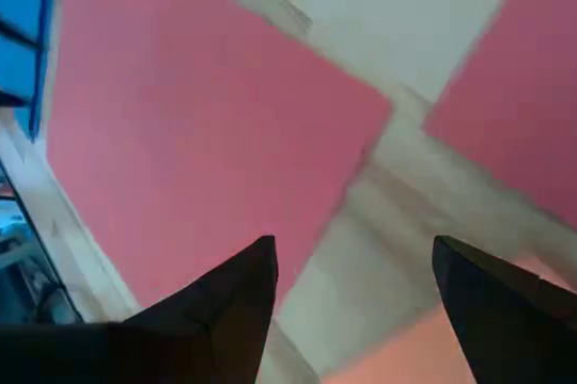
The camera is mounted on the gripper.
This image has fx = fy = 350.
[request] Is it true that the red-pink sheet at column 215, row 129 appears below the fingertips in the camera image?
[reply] No.
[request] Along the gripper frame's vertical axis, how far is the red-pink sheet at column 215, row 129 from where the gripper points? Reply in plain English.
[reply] Shift 22 mm up.
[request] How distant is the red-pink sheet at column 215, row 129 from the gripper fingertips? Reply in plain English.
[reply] The red-pink sheet at column 215, row 129 is 123 mm away.
